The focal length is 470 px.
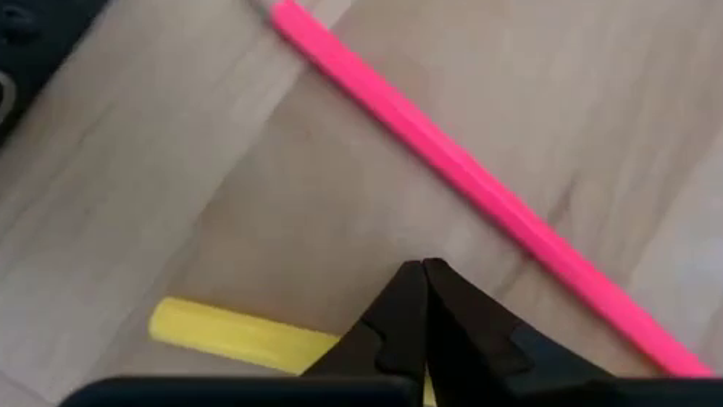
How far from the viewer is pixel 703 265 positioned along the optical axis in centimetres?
9.2

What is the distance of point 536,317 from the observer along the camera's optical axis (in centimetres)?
9.3

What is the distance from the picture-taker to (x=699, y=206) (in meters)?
0.091

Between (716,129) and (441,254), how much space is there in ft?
0.196

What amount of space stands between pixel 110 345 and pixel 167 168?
33 mm

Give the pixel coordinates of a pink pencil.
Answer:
(461, 167)

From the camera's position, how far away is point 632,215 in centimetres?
9.0

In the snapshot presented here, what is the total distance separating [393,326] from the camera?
0.235 ft

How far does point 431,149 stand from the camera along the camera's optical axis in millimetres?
86

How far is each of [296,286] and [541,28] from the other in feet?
0.217

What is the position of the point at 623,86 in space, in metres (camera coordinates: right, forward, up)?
(0.050, 0.088, 0.022)

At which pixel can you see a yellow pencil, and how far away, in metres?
(223, 332), 0.084 metres

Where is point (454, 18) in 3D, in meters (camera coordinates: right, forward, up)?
(0.017, 0.085, 0.034)

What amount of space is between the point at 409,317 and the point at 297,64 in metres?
0.048

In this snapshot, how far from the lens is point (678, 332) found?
9.2 cm

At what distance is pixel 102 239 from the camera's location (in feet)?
0.273
